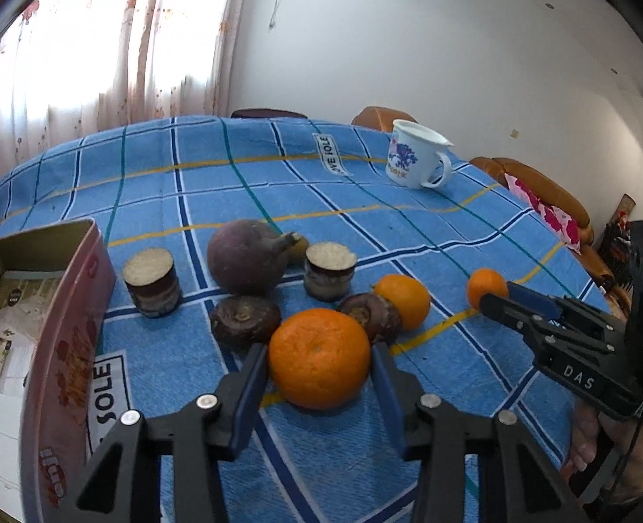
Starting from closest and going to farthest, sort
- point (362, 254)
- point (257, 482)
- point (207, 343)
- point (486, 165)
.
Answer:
point (257, 482), point (207, 343), point (362, 254), point (486, 165)

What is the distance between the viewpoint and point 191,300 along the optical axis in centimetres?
15.5

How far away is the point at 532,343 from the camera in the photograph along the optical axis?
0.115 metres

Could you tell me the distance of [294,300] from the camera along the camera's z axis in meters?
0.174

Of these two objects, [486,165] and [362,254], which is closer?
[362,254]

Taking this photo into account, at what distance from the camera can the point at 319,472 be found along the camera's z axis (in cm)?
8.9

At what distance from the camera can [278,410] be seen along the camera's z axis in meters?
0.113

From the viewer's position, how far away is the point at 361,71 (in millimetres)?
1929

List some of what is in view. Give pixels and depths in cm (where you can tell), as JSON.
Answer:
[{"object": "pink tin box", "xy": [64, 315]}, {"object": "table", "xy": [370, 245], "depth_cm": 24.0}, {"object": "orange", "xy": [319, 358], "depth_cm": 10.1}]

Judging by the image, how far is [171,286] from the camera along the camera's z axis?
5.49 inches

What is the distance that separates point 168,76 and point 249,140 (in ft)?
5.018

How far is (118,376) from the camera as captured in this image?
10.3cm

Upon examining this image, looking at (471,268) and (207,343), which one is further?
(471,268)

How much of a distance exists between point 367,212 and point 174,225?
0.198 m

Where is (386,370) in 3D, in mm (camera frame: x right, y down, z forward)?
(24, 40, 92)

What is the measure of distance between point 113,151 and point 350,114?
7.607 ft

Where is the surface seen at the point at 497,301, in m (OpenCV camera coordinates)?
(0.124, 0.026, 0.157)

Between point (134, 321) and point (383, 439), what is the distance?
157 millimetres
